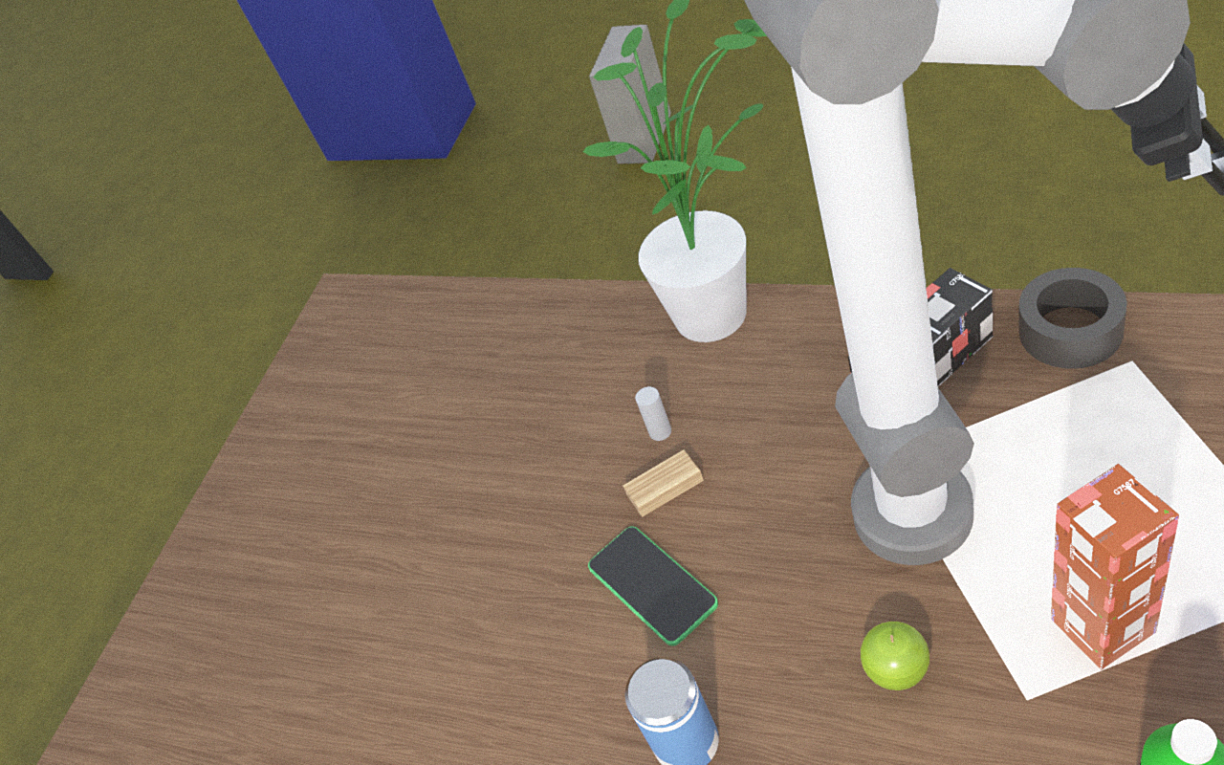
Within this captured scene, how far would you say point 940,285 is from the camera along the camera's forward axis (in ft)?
4.314

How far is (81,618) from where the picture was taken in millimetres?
2351

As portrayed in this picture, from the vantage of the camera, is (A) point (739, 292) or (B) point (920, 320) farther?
(A) point (739, 292)

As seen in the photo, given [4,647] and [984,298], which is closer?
[984,298]

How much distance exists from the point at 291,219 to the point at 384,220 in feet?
0.976

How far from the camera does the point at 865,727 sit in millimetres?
1093

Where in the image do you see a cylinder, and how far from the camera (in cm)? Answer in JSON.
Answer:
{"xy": [653, 413], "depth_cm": 134.4}

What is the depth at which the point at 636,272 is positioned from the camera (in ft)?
8.484

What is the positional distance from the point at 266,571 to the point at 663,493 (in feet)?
1.669

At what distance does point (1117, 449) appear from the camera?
1.213 meters

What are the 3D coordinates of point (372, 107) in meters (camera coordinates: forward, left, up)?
(2.988, 0.628, 0.720)

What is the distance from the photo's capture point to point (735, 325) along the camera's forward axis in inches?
57.40

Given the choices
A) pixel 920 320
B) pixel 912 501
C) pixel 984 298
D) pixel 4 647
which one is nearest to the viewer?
pixel 920 320

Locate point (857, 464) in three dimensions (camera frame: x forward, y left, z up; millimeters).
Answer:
(1287, -277, -92)

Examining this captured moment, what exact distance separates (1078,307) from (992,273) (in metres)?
0.998

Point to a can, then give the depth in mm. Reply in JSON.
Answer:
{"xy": [671, 712], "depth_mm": 1022}

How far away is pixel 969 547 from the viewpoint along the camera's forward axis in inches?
46.66

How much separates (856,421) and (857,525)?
0.521 ft

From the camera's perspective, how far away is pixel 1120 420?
123.5cm
